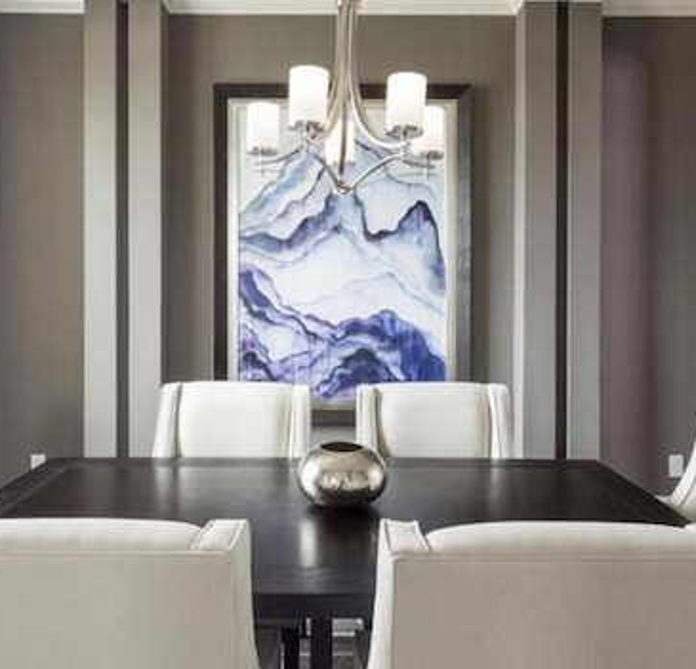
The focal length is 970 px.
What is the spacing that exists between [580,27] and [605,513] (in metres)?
3.07

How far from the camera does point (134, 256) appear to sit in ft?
14.8

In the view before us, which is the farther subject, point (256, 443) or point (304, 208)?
point (304, 208)

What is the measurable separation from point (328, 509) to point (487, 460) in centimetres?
82

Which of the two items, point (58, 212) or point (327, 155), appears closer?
point (327, 155)

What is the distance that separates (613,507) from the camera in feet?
7.17

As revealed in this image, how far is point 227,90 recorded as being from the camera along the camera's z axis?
4.70m

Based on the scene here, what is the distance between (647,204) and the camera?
4789mm

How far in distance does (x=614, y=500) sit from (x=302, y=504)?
0.74 m

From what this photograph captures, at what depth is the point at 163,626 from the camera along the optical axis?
1.21 metres

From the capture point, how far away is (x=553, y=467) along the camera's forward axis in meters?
2.78

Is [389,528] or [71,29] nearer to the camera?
[389,528]

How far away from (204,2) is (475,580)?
4.05m

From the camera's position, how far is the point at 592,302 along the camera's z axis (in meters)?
4.52

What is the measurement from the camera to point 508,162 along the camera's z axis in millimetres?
4754

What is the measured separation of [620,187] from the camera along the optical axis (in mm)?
4784

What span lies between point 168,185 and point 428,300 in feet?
4.43

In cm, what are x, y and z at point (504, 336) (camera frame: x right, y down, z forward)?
(76, 1, 472)

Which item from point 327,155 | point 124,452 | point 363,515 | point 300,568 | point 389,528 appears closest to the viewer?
point 389,528

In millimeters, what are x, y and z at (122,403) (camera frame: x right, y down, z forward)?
(-1053, 323, 4503)

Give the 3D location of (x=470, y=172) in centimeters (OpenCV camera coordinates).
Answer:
(58, -76, 469)

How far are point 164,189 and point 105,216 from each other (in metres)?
0.31

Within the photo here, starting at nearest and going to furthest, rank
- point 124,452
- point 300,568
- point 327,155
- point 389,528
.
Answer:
point 389,528 → point 300,568 → point 327,155 → point 124,452
